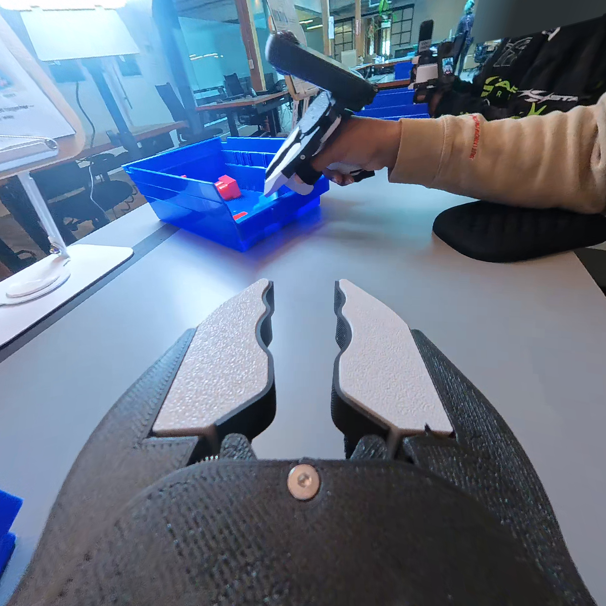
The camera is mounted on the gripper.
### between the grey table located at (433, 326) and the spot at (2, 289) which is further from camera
spot at (2, 289)

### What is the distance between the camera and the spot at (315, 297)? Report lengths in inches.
11.6

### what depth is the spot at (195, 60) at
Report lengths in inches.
192.8

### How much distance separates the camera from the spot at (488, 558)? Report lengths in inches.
1.6

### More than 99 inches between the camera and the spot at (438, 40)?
Yes

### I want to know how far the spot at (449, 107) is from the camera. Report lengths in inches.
33.1

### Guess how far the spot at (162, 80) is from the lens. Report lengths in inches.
191.3

